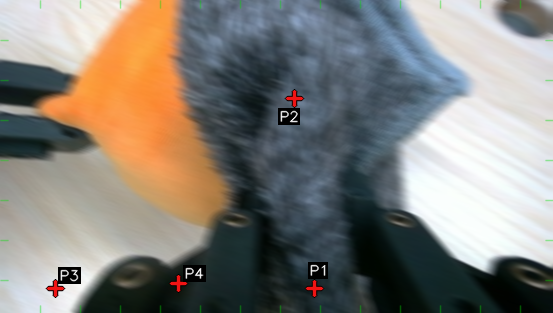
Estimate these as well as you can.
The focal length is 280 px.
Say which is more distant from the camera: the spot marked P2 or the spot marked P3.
The spot marked P3
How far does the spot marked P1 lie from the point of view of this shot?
0.07 m
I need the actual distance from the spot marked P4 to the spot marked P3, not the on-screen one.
0.15 m
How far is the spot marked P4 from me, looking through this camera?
0.06 m
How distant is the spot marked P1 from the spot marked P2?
0.05 m
